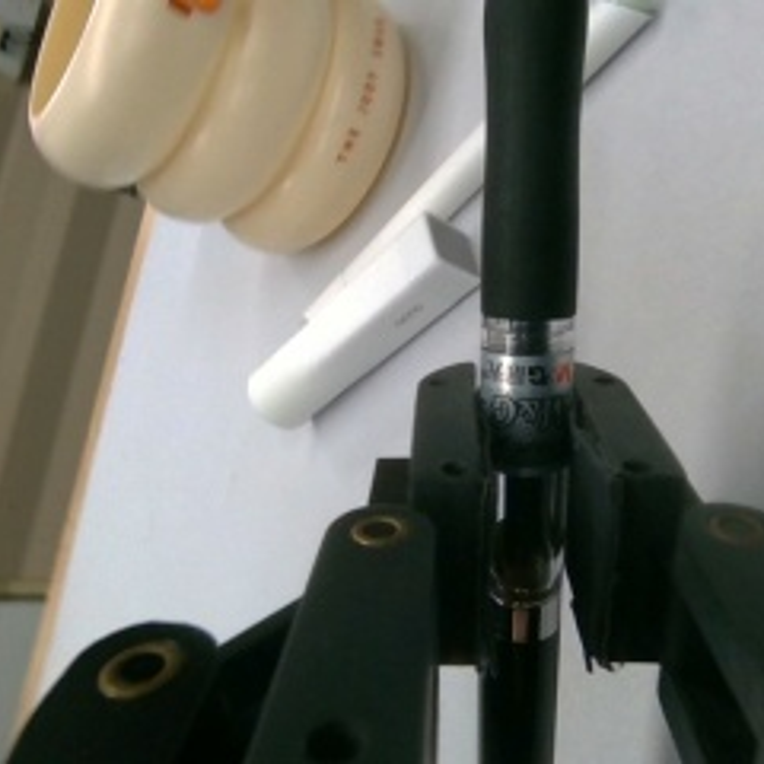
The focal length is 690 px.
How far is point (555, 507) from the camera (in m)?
0.09
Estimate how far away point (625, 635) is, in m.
0.08
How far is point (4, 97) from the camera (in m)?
1.32
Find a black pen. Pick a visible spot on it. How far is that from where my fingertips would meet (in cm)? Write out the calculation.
Where the fingertips would meet: at (505, 421), depth: about 11.2 cm
Black pen: at (520, 93), depth: about 7.6 cm
Ahead = object depth - fingertip depth = 7.6 - 11.2 = -3.6 cm
Right of the fingertips: about -0.2 cm
Down from the fingertips: about -3.8 cm
Straight-line distance = sqrt(ahead^2 + right^2 + down^2) = sqrt((-3.6)^2 + (-0.2)^2 + (-3.8)^2) = 5.2 cm
